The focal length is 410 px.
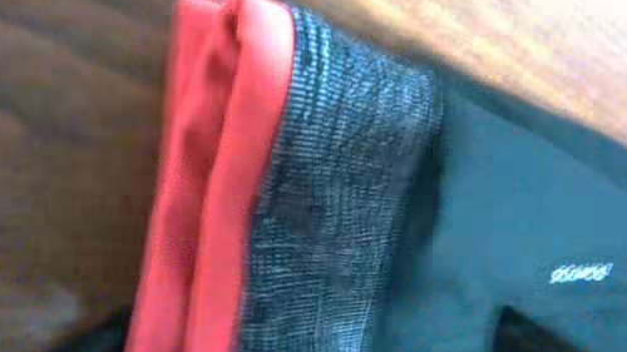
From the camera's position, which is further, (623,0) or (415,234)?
(623,0)

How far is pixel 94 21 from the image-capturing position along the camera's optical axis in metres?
0.09

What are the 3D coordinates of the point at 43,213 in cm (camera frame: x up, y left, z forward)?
(-0.8, 5.7, 8.5)

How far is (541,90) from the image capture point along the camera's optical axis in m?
0.17

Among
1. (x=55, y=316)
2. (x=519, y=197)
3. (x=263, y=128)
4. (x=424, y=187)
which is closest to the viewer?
(x=263, y=128)

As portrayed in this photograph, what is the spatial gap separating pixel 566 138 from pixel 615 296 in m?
0.09

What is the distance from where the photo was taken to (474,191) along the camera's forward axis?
0.14 metres

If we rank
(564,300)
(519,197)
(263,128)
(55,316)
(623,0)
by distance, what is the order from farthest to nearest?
(623,0), (564,300), (519,197), (55,316), (263,128)

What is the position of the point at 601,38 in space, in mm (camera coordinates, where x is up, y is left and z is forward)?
(67, -139, 194)

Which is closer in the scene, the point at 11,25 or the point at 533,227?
the point at 11,25

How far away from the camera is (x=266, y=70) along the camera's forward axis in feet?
0.22

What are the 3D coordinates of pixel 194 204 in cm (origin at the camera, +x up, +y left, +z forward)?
(-0.5, 2.1, 7.1)

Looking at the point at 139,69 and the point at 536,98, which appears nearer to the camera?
the point at 139,69

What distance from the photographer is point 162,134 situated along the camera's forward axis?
0.10m

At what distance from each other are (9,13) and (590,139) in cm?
22.6

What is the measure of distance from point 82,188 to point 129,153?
1.2 cm

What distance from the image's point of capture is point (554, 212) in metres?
0.17

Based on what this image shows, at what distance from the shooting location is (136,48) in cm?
9.2

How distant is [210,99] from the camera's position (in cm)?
6.9

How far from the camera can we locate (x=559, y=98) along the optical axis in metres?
0.18

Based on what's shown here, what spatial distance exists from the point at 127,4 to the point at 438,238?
4.49 inches

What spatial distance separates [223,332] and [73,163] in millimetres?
50
